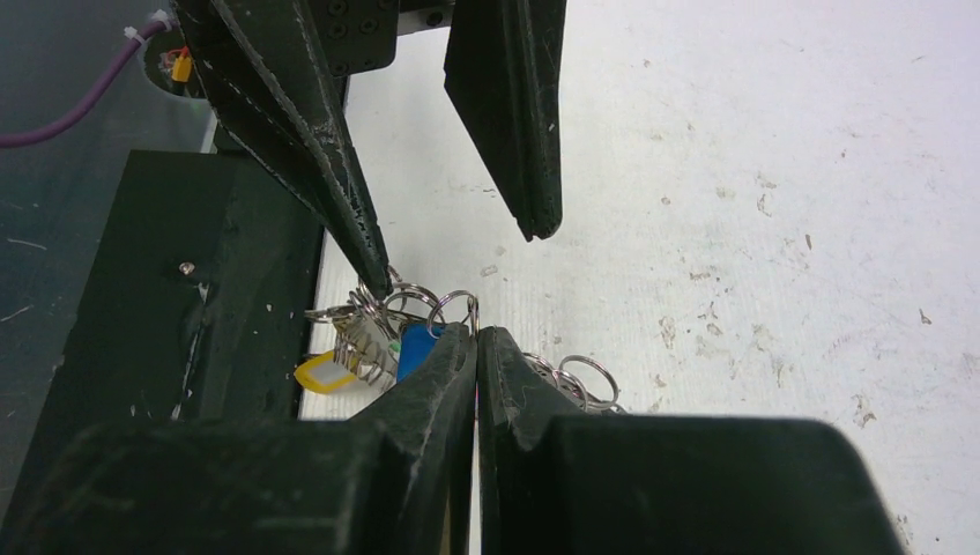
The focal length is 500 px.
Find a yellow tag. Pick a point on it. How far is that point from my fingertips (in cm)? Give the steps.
Where the fingertips would meet: at (476, 338), depth ~ 14.9 cm
Yellow tag: at (321, 375), depth ~ 28.5 cm
Ahead = object depth - fingertip depth = 28.5 - 14.9 = 13.6 cm
Right of the fingertips ~ -9.0 cm
Down from the fingertips ~ 3.8 cm
Distance = sqrt(ahead**2 + right**2 + down**2) = sqrt(13.6**2 + (-9.0)**2 + 3.8**2) = 16.7 cm
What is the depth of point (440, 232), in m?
0.341
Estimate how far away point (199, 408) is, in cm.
28.0
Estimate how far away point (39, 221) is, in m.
0.315
